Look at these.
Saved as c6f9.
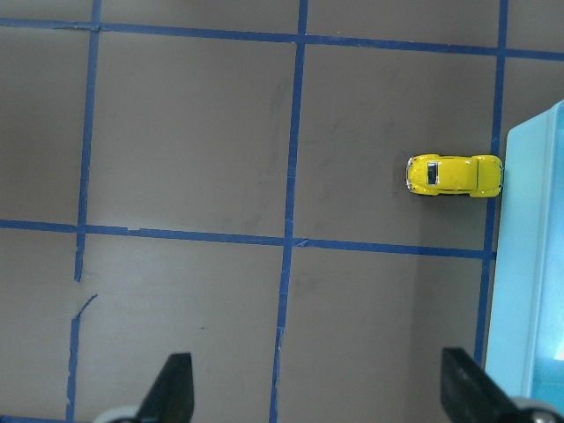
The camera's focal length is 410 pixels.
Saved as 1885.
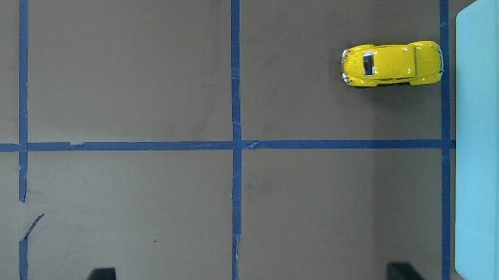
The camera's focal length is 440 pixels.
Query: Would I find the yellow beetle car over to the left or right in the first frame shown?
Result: right
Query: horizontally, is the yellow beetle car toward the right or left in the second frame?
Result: right
